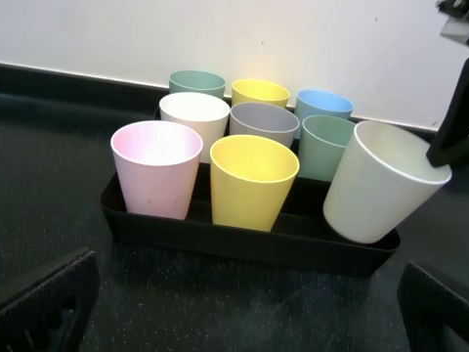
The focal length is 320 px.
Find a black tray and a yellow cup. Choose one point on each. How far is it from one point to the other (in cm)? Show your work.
Black tray: pixel (249, 248), depth ~ 27.4 cm
Yellow cup: pixel (252, 181), depth ~ 24.2 cm
Offset in the image plane ~ 5.9 cm
Depth offset = 27.4 - 24.2 = 3.2 cm
Straight-line distance = sqrt(offset in the image plane**2 + depth offset**2) = sqrt(5.9**2 + 3.2**2) = 6.7 cm
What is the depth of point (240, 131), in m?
0.322
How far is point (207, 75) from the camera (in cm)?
43.8
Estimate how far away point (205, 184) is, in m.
0.333
